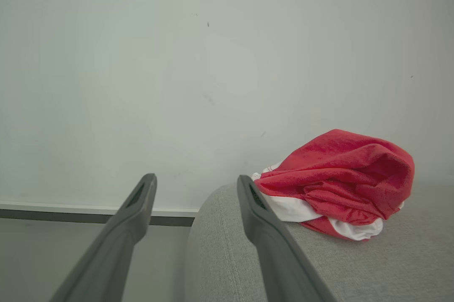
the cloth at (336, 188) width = 17.9 cm.
